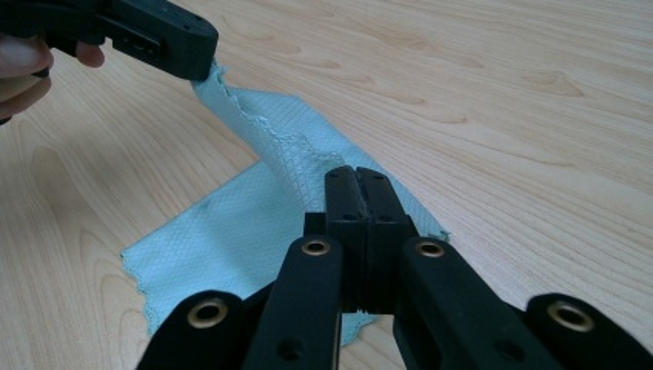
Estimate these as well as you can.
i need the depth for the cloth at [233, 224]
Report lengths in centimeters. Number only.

20.0

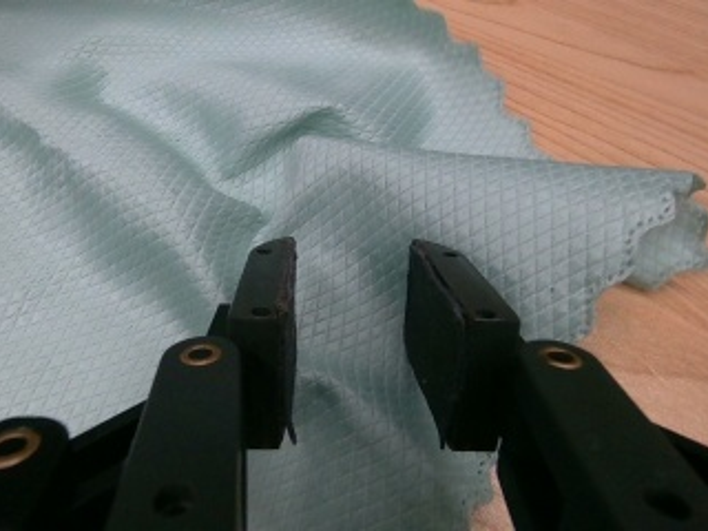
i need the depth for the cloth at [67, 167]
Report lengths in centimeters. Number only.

11.0

